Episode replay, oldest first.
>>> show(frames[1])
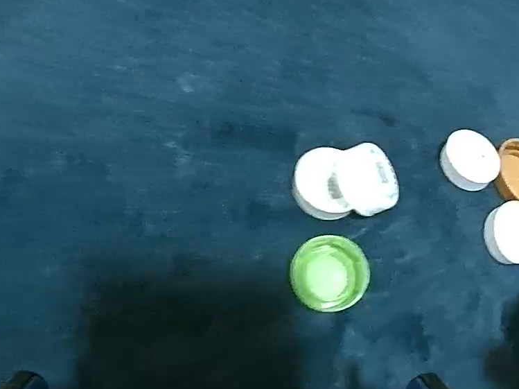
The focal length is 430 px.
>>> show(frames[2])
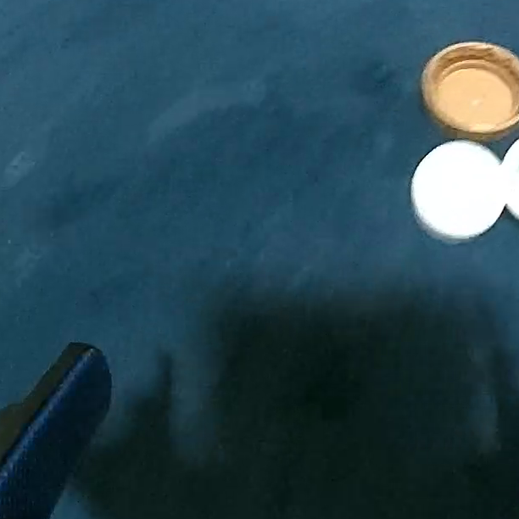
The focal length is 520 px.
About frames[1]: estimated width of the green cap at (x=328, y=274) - 3.2 cm
